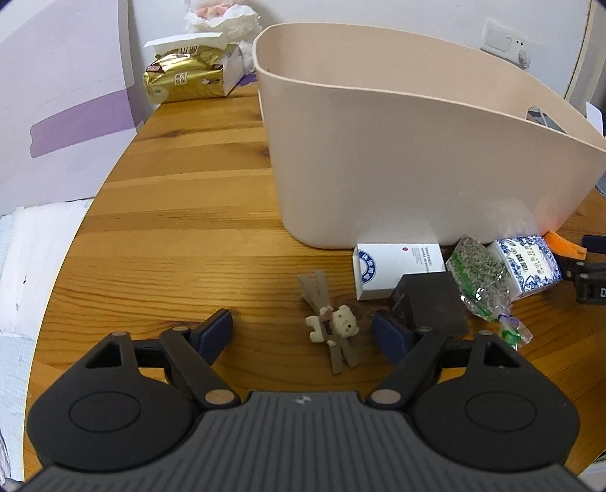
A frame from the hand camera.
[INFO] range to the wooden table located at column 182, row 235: 20 centimetres
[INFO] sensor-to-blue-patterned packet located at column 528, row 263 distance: 16 centimetres
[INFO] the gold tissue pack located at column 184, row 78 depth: 32 centimetres
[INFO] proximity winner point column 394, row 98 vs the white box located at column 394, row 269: point column 394, row 98
